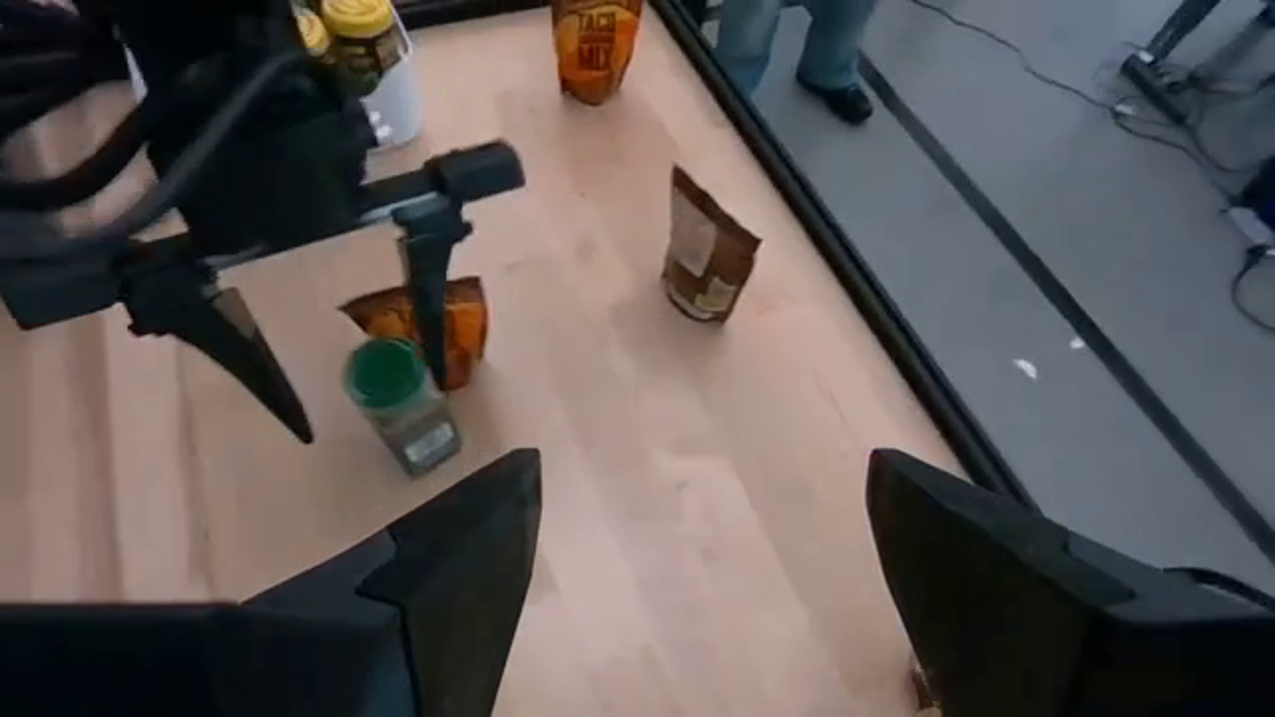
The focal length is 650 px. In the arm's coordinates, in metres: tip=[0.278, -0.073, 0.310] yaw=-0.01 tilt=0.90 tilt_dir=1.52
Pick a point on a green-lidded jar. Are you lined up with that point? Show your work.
Green-lidded jar: at (399, 405)
Where the gripper would land, going straight down: (631, 666)
Gap right in the picture: about -0.128 m
Gap up in the picture: about 0.114 m
Picture right, in the arm's axes = (cos(yaw), sin(yaw)) = (cos(-0.01), sin(-0.01)) = (1.000, -0.010)
Picture up, in the arm's axes = (-sin(yaw), cos(yaw)) = (0.010, 1.000)
Move = gap right * picture right + gap up * picture up = -0.128 * (1.000, -0.010) + 0.114 * (0.010, 1.000) = (-0.127, 0.115) m
Goal = tip + move = (0.278, -0.073) + (-0.127, 0.115) = (0.151, 0.042) m
Distance to move = sqrt((-0.127)^2 + 0.115^2) = 0.171 m
Lined up (within 0.02 m)? 0.171 >= 0.02, so no
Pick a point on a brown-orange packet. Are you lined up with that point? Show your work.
Brown-orange packet: at (461, 331)
Where the gripper would land, going straight down: (631, 666)
Gap right in the picture: about -0.116 m
Gap up in the picture: about 0.193 m
Picture right, in the arm's axes = (cos(yaw), sin(yaw)) = (cos(-0.01), sin(-0.01)) = (1.000, -0.010)
Picture up, in the arm's axes = (-sin(yaw), cos(yaw)) = (0.010, 1.000)
Move = gap right * picture right + gap up * picture up = -0.116 * (1.000, -0.010) + 0.193 * (0.010, 1.000) = (-0.114, 0.194) m
Goal = tip + move = (0.278, -0.073) + (-0.114, 0.194) = (0.164, 0.121) m
Distance to move = sqrt((-0.114)^2 + 0.194^2) = 0.225 m
Lined up (within 0.02 m)? 0.225 >= 0.02, so no
